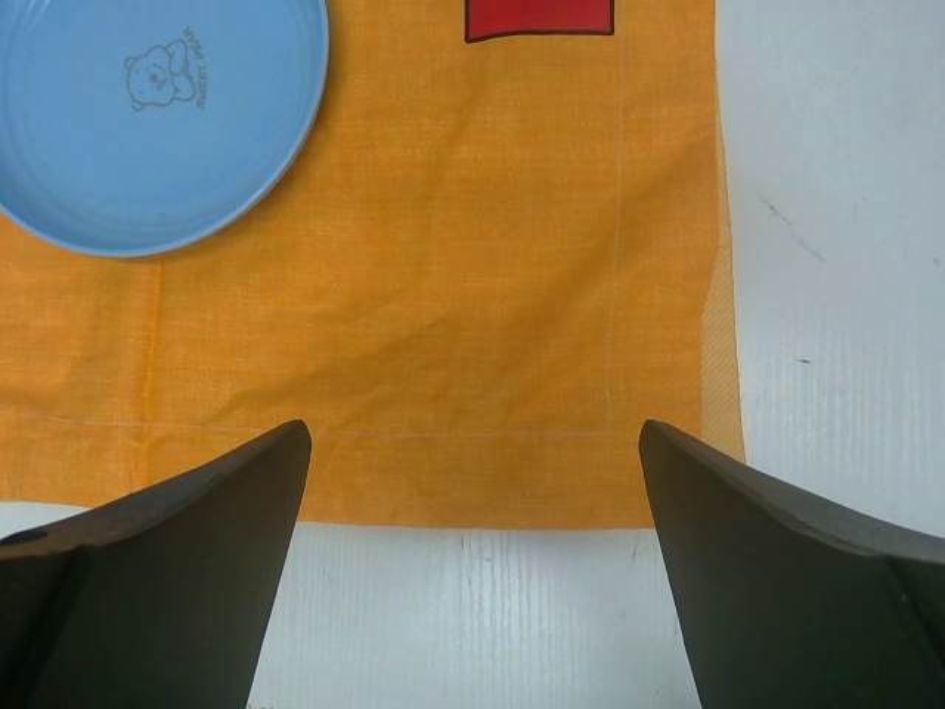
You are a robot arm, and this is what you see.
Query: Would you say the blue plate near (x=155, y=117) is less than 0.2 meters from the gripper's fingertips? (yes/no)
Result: No
